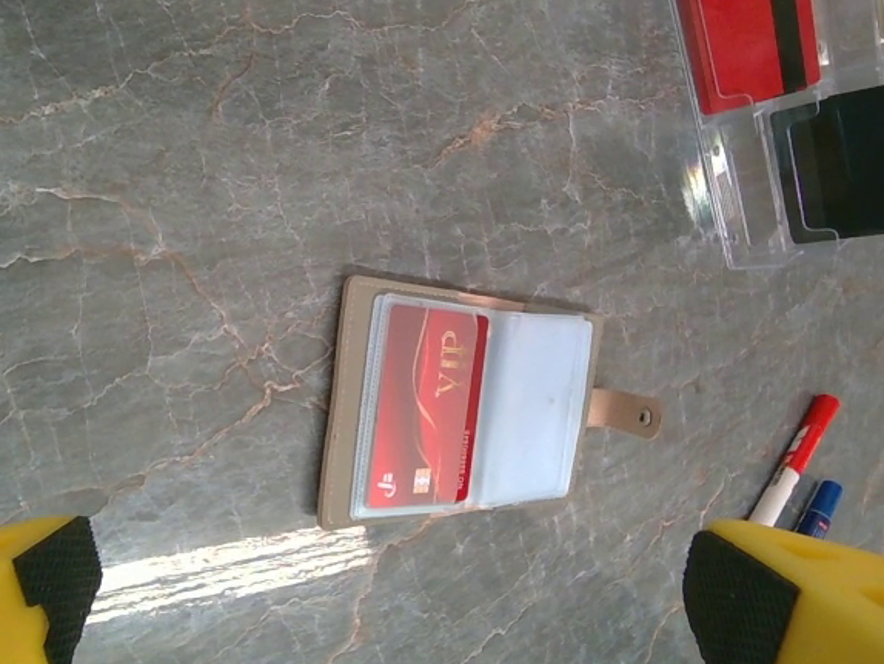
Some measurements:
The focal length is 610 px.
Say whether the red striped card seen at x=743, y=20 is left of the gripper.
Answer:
No
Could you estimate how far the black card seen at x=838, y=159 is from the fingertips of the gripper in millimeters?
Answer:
The fingertips are 395 millimetres from the black card seen at x=838, y=159.
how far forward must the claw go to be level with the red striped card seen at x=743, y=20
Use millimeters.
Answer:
Approx. 308 millimetres.
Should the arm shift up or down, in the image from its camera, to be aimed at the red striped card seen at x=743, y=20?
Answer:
Go up.
